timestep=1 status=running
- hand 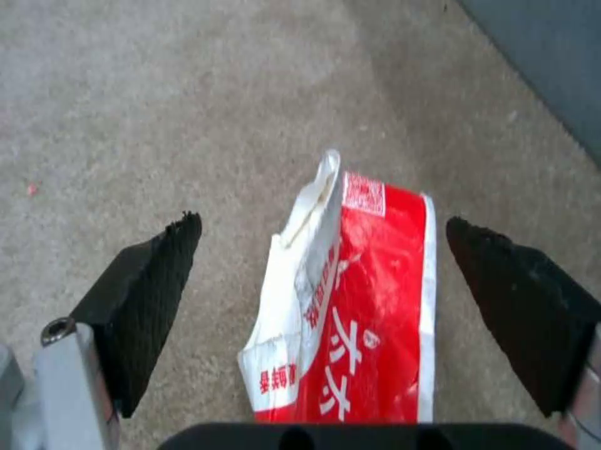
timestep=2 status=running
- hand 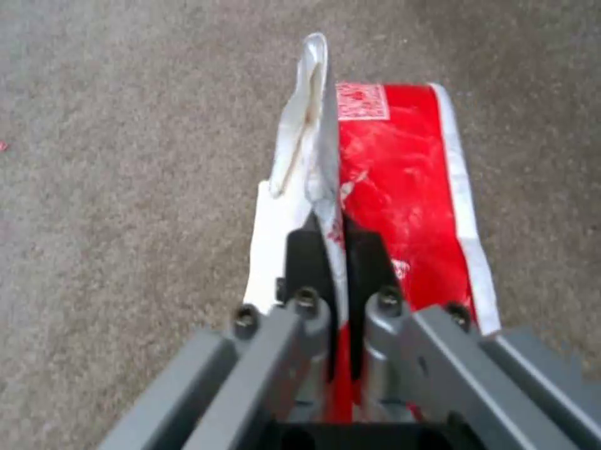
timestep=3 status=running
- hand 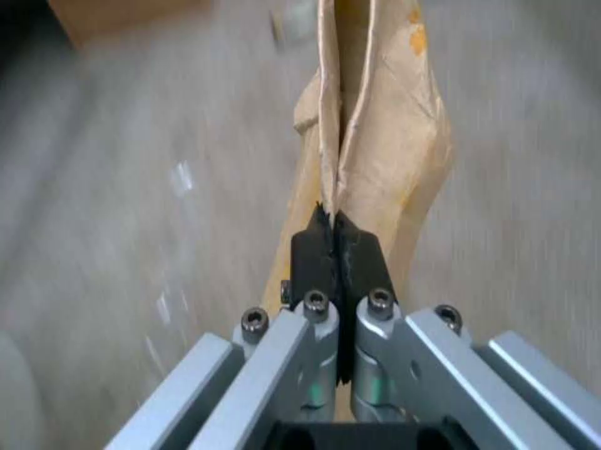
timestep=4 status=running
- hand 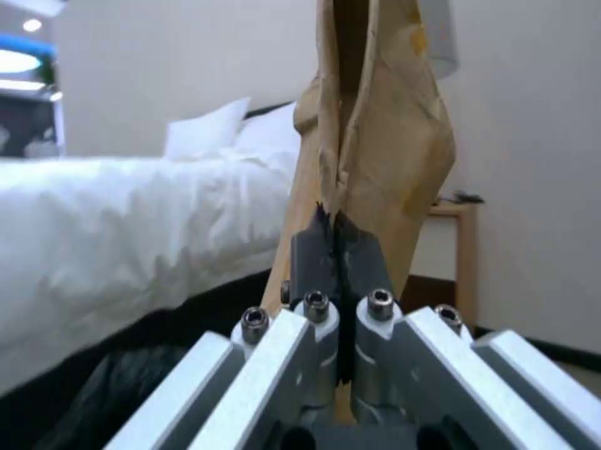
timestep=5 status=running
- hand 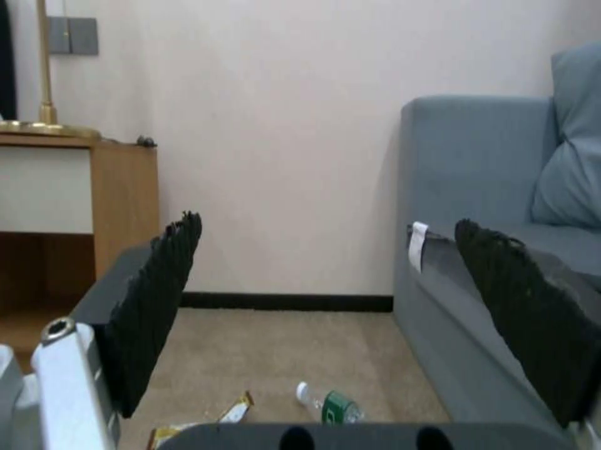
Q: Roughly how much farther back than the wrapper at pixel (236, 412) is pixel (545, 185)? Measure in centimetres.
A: Looks like 27.2 cm.
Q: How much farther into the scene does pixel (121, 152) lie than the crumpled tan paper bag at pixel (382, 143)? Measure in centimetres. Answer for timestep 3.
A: Pixel (121, 152) is 44.6 cm farther back.
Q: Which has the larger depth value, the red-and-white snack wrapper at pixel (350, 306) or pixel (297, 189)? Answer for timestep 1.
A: Pixel (297, 189), it's more distant.
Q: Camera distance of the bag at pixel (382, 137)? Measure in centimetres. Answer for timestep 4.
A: Depth: 15.5 cm.
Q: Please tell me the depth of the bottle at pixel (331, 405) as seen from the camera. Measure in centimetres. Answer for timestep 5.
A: Maybe 61.4 cm.
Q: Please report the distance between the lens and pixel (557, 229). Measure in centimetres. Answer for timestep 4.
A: Its depth is about 108.6 cm.
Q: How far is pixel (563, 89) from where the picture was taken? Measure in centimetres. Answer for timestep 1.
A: Roughly 25.0 cm.
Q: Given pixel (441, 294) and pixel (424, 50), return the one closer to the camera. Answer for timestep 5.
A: That's pixel (441, 294).
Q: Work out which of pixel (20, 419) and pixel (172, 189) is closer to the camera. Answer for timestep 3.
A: The closer one is pixel (20, 419).
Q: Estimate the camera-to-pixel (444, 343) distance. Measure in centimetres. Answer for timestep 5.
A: Around 68.2 cm.
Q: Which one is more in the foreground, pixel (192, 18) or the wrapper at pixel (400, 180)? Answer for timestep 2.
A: The wrapper at pixel (400, 180) is closer.
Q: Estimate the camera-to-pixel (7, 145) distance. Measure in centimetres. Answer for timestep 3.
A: 68.2 cm.
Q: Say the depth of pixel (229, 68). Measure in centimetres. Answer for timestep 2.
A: 25.5 cm.
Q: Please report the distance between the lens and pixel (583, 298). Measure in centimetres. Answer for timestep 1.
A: Roughly 7.7 cm from the viewpoint.
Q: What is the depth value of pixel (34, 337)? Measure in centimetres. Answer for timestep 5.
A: Somewhere near 77.2 cm.
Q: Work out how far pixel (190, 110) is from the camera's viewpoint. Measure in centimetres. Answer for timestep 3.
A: Roughly 62.0 cm.
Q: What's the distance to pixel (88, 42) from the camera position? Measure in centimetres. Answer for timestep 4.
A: Roughly 255.4 cm.
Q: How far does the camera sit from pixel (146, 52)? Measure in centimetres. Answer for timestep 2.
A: Its depth is about 28.4 cm.
